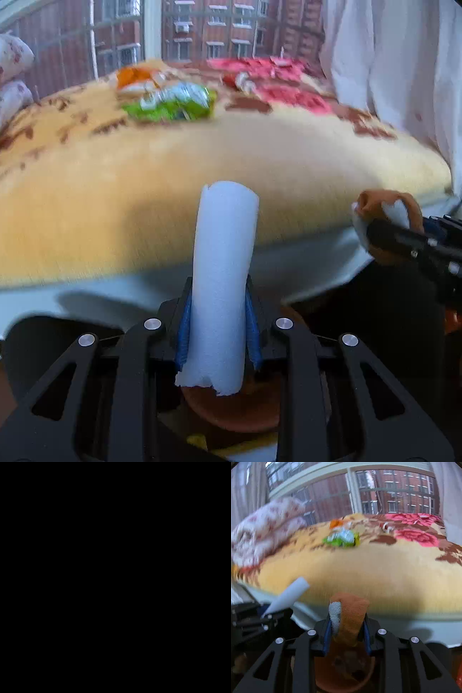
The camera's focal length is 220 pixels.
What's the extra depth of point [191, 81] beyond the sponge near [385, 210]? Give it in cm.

33.3 centimeters

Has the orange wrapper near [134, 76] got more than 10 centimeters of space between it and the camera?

Yes

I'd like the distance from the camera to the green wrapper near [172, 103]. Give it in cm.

27.3 centimeters

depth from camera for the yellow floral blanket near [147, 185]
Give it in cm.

16.7 centimeters

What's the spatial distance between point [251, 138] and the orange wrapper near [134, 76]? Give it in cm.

31.8 centimeters

